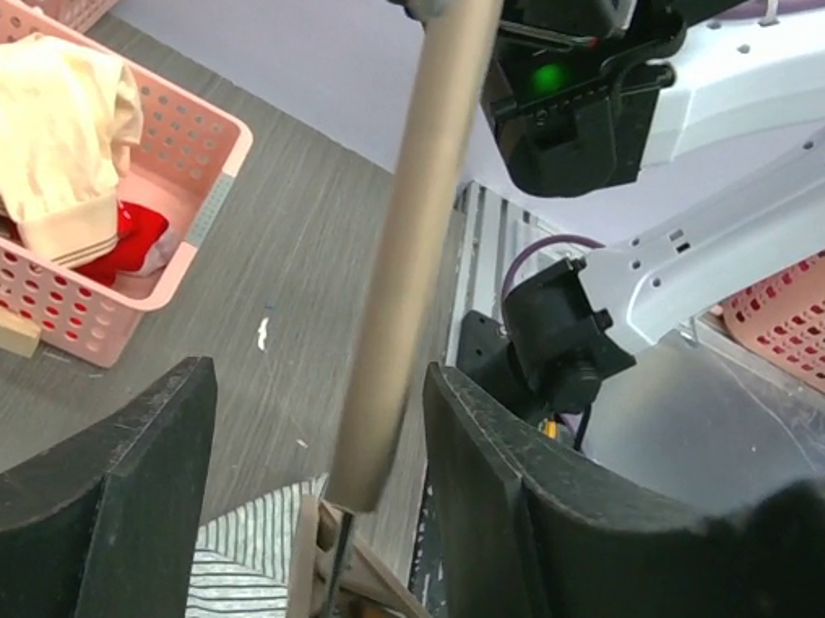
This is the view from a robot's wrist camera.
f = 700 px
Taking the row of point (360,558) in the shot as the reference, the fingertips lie above it.
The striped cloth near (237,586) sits 0.288 m from the gripper's fingertips.
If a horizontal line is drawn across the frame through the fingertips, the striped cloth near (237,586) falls below it.
